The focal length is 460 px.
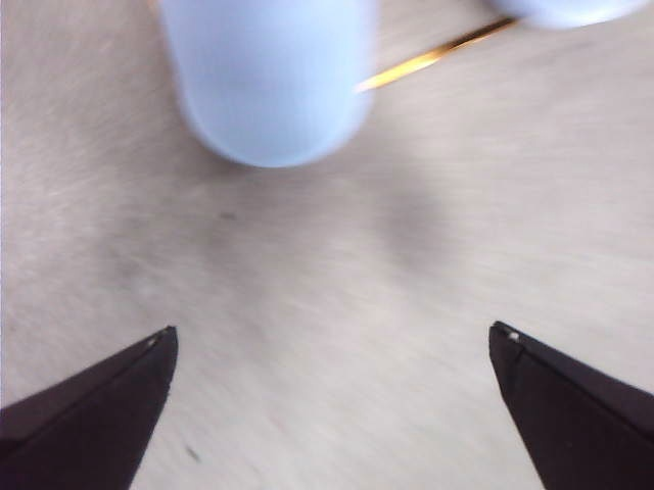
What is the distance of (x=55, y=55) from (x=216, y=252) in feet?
0.46

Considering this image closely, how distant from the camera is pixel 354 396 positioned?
246 mm

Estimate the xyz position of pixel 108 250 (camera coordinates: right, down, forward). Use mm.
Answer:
(-119, 3, 246)

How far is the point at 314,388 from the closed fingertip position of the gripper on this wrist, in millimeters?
123

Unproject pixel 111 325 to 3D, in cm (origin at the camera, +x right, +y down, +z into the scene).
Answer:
(-11.6, 4.1, 24.2)

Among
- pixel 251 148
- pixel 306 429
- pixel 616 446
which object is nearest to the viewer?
pixel 616 446

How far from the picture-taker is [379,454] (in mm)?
243

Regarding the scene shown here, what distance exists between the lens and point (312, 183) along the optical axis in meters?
0.26

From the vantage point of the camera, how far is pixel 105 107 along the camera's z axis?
25.4cm

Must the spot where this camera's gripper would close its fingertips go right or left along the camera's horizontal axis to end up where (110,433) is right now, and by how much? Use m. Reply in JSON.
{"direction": "left", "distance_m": 0.047}

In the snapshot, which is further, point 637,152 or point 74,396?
point 637,152

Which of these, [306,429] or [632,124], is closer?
[306,429]

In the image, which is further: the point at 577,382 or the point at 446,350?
the point at 446,350

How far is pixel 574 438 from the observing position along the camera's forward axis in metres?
0.10

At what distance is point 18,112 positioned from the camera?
251 mm

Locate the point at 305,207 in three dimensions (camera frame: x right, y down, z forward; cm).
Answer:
(-1.6, -2.1, 25.5)

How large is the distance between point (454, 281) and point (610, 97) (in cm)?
14.6

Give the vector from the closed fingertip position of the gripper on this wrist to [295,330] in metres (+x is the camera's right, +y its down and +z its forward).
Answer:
(-0.021, 0.018, 0.115)

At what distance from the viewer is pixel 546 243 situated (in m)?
0.26

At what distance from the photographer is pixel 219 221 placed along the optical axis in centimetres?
25.2

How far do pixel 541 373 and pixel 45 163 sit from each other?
25.7cm

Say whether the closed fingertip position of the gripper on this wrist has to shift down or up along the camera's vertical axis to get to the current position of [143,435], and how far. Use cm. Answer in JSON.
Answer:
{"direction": "down", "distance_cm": 1.9}

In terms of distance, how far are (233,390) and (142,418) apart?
0.447 ft

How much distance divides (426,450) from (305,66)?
7.81 inches

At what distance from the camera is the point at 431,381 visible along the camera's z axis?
9.83 inches

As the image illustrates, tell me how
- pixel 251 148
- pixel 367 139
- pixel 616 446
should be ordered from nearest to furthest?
pixel 616 446
pixel 251 148
pixel 367 139

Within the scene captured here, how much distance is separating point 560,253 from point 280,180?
0.16 metres
